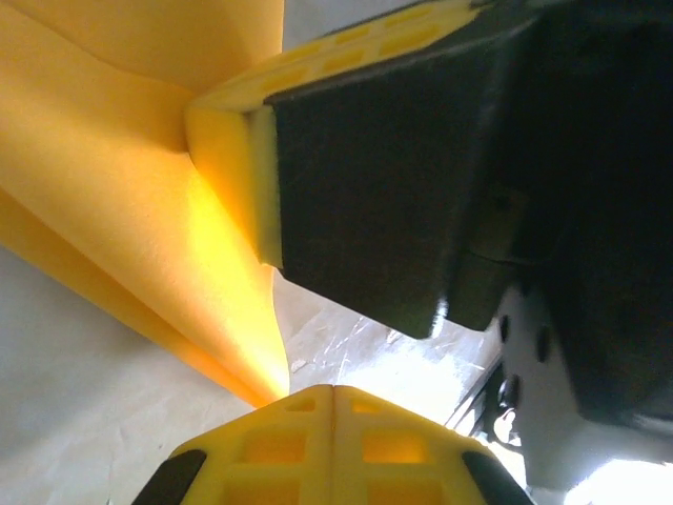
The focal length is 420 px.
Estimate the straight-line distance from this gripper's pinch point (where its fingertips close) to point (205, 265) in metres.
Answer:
0.047

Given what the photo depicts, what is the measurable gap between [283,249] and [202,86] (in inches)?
1.84

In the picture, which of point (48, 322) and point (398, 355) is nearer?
point (48, 322)

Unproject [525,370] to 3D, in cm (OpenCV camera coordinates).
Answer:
(3.7, 2.2, 7.7)

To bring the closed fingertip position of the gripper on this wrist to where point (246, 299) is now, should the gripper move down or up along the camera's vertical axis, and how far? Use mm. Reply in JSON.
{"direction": "up", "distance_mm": 22}

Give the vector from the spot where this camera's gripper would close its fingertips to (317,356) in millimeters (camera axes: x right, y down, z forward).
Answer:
(-5, 3, 59)

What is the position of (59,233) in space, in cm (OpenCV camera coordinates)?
(-5.2, -0.4, 7.9)

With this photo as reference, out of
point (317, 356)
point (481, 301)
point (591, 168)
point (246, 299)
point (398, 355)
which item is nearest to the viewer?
point (591, 168)

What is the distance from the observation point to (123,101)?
8.4 centimetres

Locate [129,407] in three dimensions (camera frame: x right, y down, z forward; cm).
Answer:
(-5.0, 3.8, 10.2)

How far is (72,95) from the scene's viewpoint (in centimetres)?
7.7

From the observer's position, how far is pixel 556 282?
73 millimetres

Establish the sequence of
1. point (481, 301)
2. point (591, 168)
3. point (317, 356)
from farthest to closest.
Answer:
point (317, 356)
point (481, 301)
point (591, 168)

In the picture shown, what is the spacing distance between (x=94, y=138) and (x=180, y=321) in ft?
0.149

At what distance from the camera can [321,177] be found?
0.225ft

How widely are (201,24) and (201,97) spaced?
1.7 centimetres

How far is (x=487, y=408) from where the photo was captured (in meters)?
0.330

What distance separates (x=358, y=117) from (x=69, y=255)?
6.4 centimetres

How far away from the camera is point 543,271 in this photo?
3.04 inches

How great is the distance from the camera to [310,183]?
0.070 meters

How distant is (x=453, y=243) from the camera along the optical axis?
0.072 m

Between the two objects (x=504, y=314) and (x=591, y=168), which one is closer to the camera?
(x=591, y=168)

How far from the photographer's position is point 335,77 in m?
0.062

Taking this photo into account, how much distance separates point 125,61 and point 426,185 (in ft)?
0.218

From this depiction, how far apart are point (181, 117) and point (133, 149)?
0.014 meters

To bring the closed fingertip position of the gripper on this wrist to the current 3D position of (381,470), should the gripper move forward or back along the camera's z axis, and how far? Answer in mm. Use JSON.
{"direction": "back", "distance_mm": 35}
